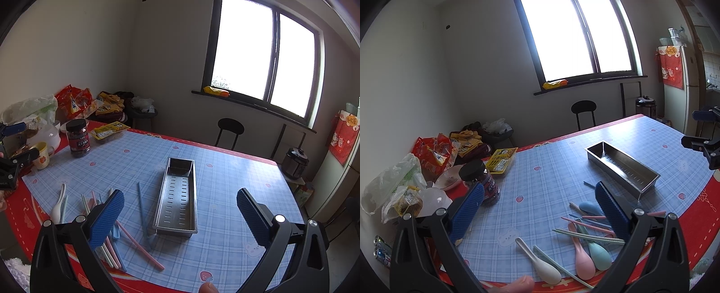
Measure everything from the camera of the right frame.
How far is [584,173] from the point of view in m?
0.447

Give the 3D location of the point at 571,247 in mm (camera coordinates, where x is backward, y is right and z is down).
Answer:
(-240, 70, 227)

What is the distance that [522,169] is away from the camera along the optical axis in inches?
22.51

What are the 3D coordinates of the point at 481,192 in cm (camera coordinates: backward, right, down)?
(-10.3, -4.9, 3.9)

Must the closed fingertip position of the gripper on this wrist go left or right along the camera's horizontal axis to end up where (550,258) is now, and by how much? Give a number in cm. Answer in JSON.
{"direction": "right", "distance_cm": 2.3}

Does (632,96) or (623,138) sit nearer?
(623,138)

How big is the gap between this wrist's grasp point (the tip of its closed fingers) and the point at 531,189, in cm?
34.1

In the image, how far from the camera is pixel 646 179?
12.70 inches

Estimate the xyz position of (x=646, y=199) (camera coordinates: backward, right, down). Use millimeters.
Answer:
(-270, 287, 149)

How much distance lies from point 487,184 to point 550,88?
1.157 m

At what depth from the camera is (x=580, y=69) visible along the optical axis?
1380 mm

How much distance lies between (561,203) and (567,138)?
1.310ft

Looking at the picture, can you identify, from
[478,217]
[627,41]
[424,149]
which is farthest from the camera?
[627,41]

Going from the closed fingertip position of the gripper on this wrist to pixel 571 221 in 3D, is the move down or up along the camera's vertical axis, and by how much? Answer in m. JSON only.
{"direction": "down", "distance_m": 0.146}

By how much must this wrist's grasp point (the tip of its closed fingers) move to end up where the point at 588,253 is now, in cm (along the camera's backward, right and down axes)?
(-8.3, 10.3, 19.5)

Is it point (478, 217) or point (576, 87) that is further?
point (576, 87)

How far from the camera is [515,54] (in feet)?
3.778

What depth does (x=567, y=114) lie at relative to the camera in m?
1.426

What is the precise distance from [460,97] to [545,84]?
903 millimetres

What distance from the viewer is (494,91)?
49.71 inches

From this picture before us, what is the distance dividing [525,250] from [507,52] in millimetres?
1485

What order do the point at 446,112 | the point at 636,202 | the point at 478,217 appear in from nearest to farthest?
the point at 636,202, the point at 478,217, the point at 446,112

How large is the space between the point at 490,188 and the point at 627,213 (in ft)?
1.372

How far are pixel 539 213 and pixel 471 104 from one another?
51.80 inches

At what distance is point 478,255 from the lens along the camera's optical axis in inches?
9.73

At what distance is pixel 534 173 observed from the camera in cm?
52.4

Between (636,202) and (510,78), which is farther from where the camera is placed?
(510,78)
